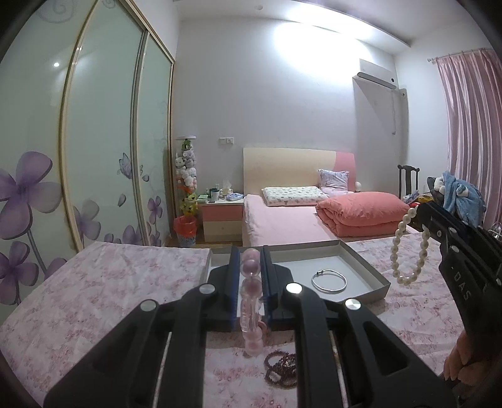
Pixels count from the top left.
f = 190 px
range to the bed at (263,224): 146.7 cm
